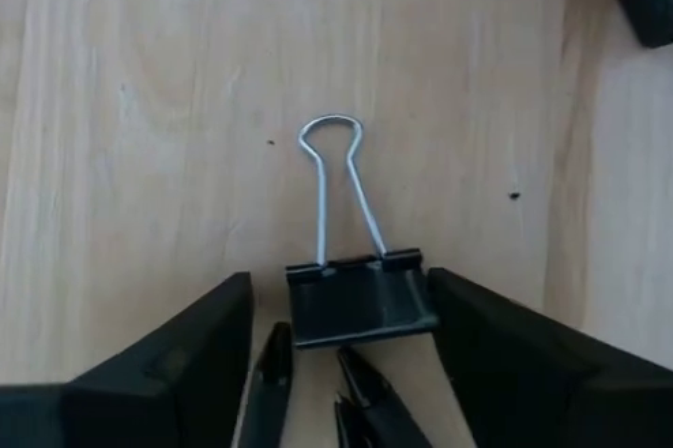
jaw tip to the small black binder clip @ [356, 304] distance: 1.0 cm
